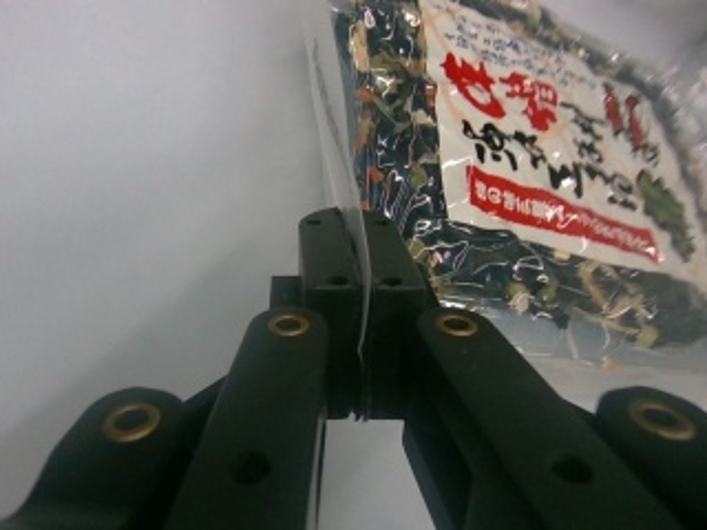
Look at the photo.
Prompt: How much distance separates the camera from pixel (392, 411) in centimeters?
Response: I'd estimate 8.8cm.

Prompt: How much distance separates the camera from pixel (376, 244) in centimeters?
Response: I'd estimate 9.7cm.

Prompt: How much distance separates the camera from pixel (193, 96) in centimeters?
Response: I'd estimate 13.8cm.

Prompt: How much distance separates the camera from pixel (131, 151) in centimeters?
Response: I'd estimate 12.1cm.

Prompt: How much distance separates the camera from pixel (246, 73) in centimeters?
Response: I'd estimate 15.0cm.

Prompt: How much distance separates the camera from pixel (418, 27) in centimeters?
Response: I'd estimate 16.7cm.

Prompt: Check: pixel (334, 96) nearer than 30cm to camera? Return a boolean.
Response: true

